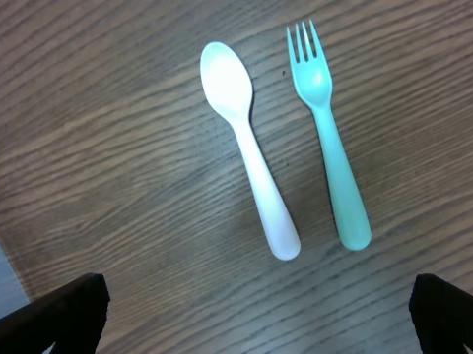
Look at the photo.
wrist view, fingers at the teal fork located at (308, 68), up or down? up
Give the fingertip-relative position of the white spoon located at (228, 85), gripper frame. left 19 mm, up 37 mm and forward 153 mm
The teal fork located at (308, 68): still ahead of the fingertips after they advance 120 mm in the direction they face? yep
